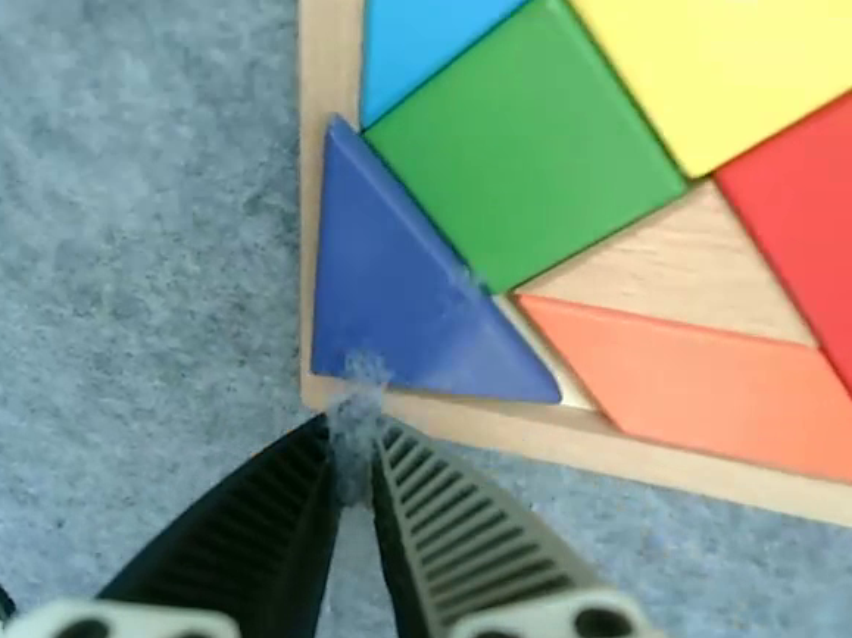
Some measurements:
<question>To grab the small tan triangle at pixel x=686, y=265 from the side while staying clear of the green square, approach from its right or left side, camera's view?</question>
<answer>right</answer>
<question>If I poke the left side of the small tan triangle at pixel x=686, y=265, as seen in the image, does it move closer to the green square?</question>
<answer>no</answer>
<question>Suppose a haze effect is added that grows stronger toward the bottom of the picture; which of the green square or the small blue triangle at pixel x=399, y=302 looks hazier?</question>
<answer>the small blue triangle</answer>
